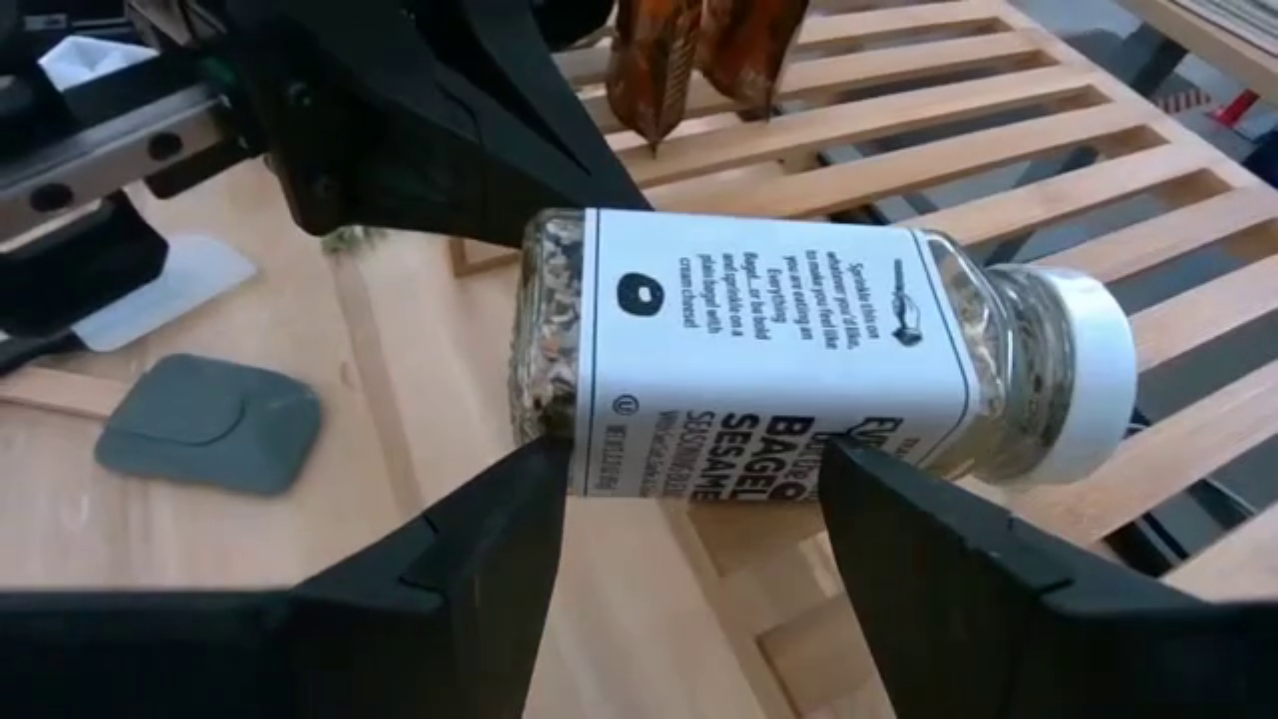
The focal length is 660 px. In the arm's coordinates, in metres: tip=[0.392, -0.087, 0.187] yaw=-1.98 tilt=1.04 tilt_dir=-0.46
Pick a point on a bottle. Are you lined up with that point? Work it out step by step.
Bottle: pixel (729, 338)
Where the gripper would land if lowered straight down: (700, 472)
Offset right in the image ≈ 0.002 m
Offset up in the image ≈ 0.014 m
Image right, in the arm's axes = (cos(yaw), sin(yaw)) = (cos(-1.98), sin(-1.98)) = (-0.398, -0.917)
Image up, in the arm's axes = (-sin(yaw), cos(yaw)) = (0.917, -0.398)
Move = offset right × image right + offset up × image up = 0.002 × (-0.398, -0.917) + 0.014 × (0.917, -0.398) = (0.012, -0.007) m
Goal = tip + move = (0.392, -0.087) + (0.012, -0.007) = (0.404, -0.094) m
Length of the move = √(0.012² + (-0.007)²) = 0.014 m
Lined up (within 0.02 m)? 0.014 < 0.02, so yes
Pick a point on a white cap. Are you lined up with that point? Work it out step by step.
White cap: pixel (1103, 398)
Where the gripper would land if lowered straight down: (700, 472)
Offset right in the image ≈ 0.075 m
Offset up in the image ≈ 0.015 m
Image right, in the arm's axes = (cos(yaw), sin(yaw)) = (cos(-1.98), sin(-1.98)) = (-0.398, -0.917)
Image up, in the arm's axes = (-sin(yaw), cos(yaw)) = (0.917, -0.398)
Move = offset right × image right + offset up × image up = 0.075 × (-0.398, -0.917) + 0.015 × (0.917, -0.398) = (-0.016, -0.075) m
Goal = tip + move = (0.392, -0.087) + (-0.016, -0.075) = (0.376, -0.162) m
Length of the move = √((-0.016)² + (-0.075)²) = 0.077 m
Lined up (within 0.02 m)? 0.077 ≥ 0.02, so no
